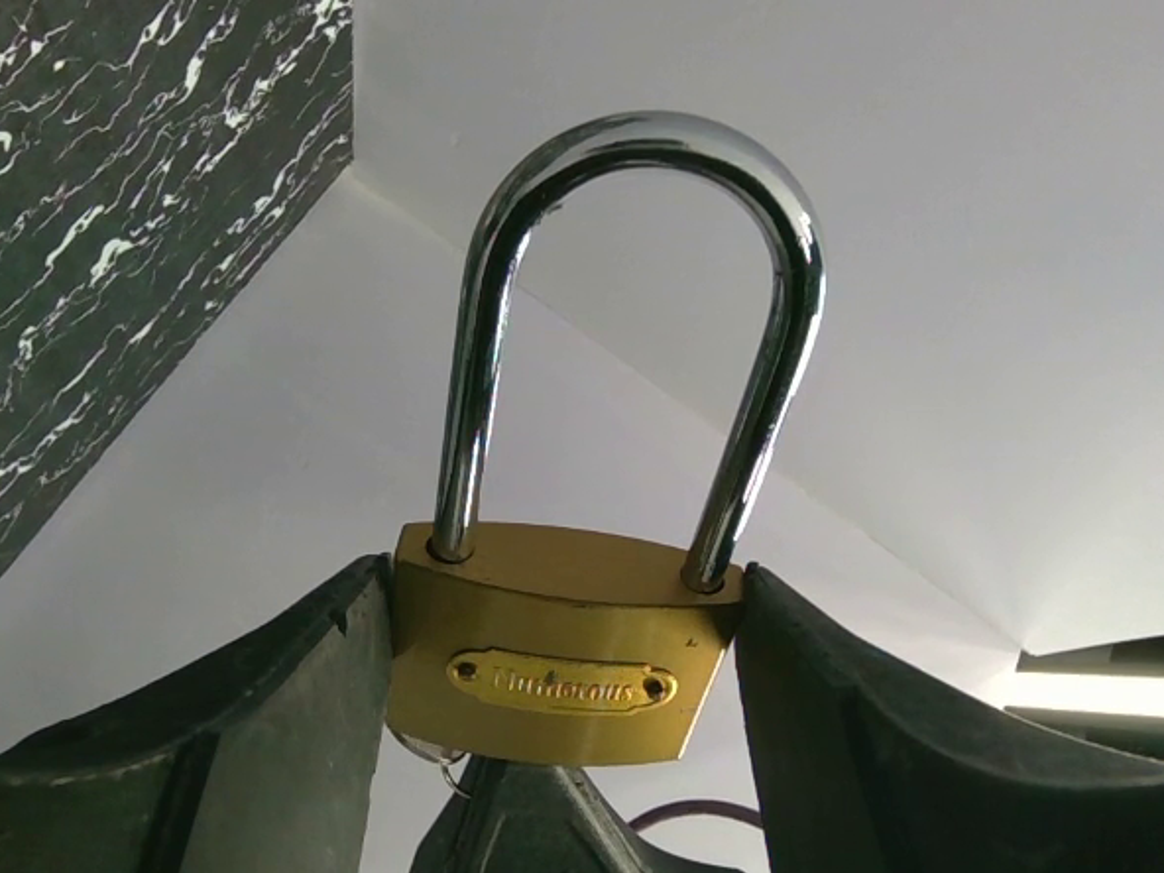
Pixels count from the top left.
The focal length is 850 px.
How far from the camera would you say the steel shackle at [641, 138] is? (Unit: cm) 10.0 cm
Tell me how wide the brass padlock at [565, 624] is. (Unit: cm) 4.8 cm
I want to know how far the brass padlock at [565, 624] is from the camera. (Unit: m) 0.133 m
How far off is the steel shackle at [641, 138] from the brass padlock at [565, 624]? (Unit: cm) 7.1 cm
